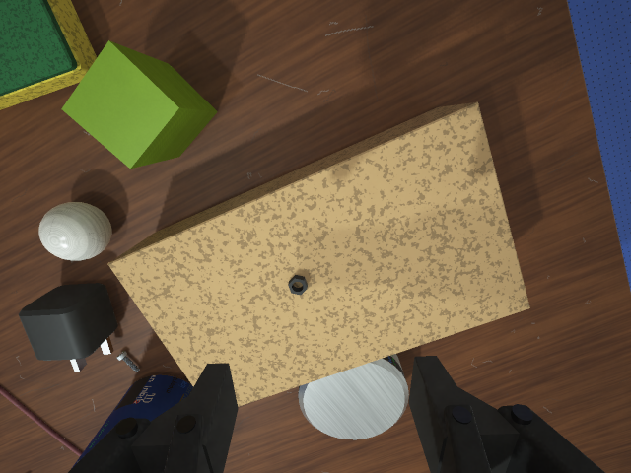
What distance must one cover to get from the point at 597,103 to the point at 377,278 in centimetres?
92.5

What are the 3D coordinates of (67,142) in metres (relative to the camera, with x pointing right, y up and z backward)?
(-0.168, 0.064, -0.222)

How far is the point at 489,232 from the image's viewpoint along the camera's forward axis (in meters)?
0.178

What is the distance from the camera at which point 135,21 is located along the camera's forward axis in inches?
7.78

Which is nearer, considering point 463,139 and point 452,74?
point 463,139

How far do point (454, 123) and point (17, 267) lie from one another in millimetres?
323

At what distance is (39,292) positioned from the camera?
26.0cm

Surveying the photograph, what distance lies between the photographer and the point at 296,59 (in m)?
0.203

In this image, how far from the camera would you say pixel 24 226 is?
0.794ft

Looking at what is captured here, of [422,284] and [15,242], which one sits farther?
[15,242]

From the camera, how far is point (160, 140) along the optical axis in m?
0.169

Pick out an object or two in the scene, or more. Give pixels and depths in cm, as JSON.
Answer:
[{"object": "block", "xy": [138, 106], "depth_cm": 15.6}, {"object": "box", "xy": [359, 253], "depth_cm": 18.3}, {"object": "bolt", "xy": [127, 361], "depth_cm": 27.5}, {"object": "nut", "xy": [296, 289], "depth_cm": 18.8}, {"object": "charger", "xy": [70, 323], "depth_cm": 22.0}, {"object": "can", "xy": [357, 399], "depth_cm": 24.7}]

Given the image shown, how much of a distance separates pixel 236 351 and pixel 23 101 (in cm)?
21.2

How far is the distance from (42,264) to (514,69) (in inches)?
14.19

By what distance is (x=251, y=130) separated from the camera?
0.714ft

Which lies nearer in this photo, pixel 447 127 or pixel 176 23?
pixel 447 127

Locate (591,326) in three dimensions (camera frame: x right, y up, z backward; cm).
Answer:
(22.2, -7.3, -26.4)

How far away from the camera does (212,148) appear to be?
0.222 metres
